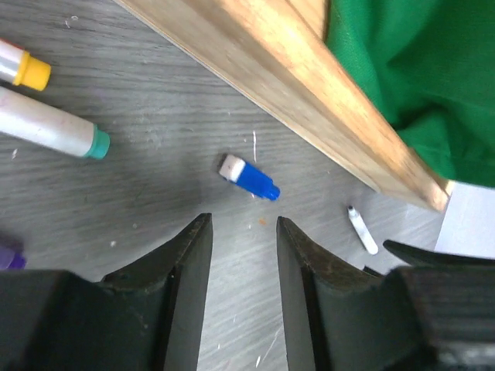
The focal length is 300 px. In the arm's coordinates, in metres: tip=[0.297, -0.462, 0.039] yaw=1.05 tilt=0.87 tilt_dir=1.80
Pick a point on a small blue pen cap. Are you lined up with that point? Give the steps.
Small blue pen cap: pixel (236, 170)
Spot straight below the gripper: (219, 208)
Error right in the picture ~ 0.003 m
Error up in the picture ~ 0.023 m
Picture right, in the arm's axes = (cos(yaw), sin(yaw)) = (cos(1.05), sin(1.05)) = (0.498, 0.867)
Picture up, in the arm's axes = (-sin(yaw), cos(yaw)) = (-0.867, 0.498)
Move = error right * picture right + error up * picture up = 0.003 * (0.498, 0.867) + 0.023 * (-0.867, 0.498) = (-0.018, 0.014) m
Goal = tip + move = (0.297, -0.462) + (-0.018, 0.014) = (0.279, -0.448) m
Length of the move = sqrt((-0.018)**2 + 0.014**2) = 0.023 m
Lined up (within 0.02 m)? 0.023 >= 0.02, so no
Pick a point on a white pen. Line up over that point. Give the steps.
White pen: pixel (354, 216)
Spot straight below the gripper: (219, 208)
Error right in the picture ~ 0.129 m
Error up in the picture ~ -0.039 m
Picture right, in the arm's axes = (cos(yaw), sin(yaw)) = (cos(1.05), sin(1.05)) = (0.498, 0.867)
Picture up, in the arm's axes = (-sin(yaw), cos(yaw)) = (-0.867, 0.498)
Move = error right * picture right + error up * picture up = 0.129 * (0.498, 0.867) + (-0.039) * (-0.867, 0.498) = (0.098, 0.092) m
Goal = tip + move = (0.297, -0.462) + (0.098, 0.092) = (0.395, -0.370) m
Length of the move = sqrt(0.098**2 + 0.092**2) = 0.134 m
Lined up before moving (within 0.02 m)? 0.134 >= 0.02, so no
